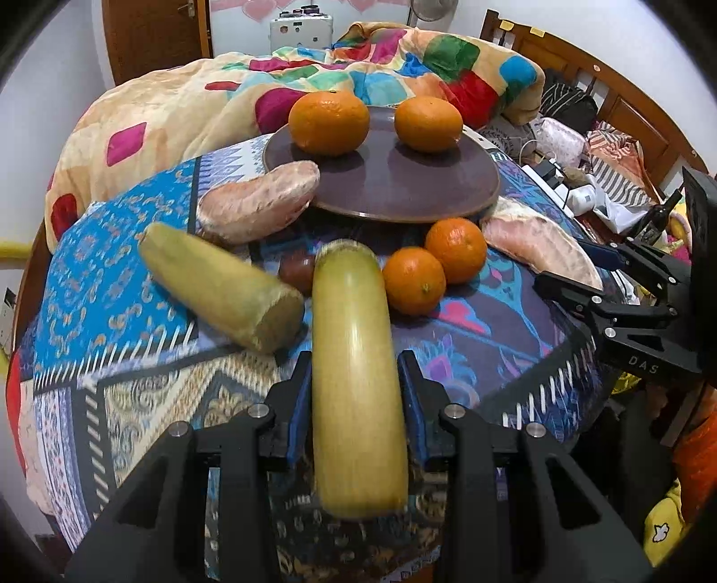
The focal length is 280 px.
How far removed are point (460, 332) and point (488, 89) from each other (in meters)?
0.607

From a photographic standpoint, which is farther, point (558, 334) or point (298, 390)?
point (558, 334)

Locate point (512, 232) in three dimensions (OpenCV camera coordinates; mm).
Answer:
(108, -39, 170)

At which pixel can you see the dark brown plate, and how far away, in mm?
(403, 197), 188 mm

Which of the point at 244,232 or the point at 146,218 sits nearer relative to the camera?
the point at 244,232

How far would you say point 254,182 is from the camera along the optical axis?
0.152 meters

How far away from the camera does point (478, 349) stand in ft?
0.436

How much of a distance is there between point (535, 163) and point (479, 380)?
2.682ft

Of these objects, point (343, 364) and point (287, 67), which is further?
point (287, 67)

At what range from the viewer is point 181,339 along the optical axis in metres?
0.127

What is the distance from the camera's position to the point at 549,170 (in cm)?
52.9

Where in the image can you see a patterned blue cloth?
(112, 287)

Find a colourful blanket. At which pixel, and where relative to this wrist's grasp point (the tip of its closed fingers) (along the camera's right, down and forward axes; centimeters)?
(251,81), offset (-19.0, -40.1, 22.5)

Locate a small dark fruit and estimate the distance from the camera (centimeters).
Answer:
(297,274), 14.2 centimeters

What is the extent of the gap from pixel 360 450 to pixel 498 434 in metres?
0.045

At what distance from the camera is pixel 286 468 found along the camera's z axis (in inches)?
2.52

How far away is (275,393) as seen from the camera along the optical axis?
8.8 cm

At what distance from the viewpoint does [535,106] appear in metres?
0.517

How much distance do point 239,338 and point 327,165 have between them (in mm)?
156

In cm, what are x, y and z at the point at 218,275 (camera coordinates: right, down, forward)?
(-6.2, -0.6, 11.1)

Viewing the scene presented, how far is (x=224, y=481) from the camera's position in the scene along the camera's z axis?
4.8 cm
